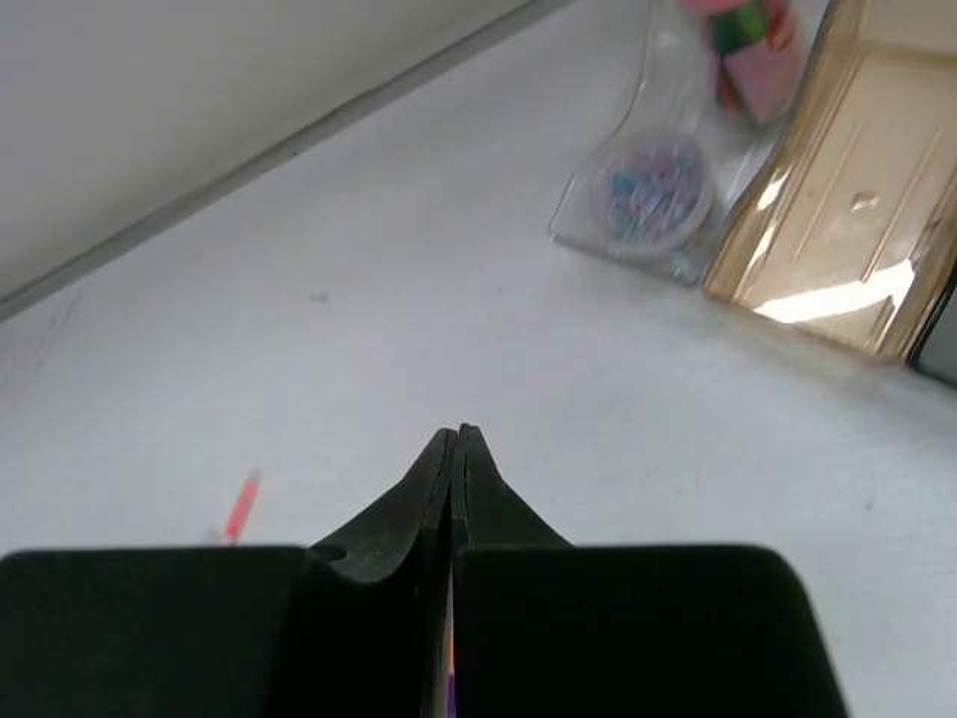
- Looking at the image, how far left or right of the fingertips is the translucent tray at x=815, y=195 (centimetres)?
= right 17.4
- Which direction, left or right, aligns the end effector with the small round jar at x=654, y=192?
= right
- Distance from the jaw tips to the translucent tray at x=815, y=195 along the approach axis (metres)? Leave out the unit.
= 0.172
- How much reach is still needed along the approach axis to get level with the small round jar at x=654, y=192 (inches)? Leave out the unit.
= 6.2
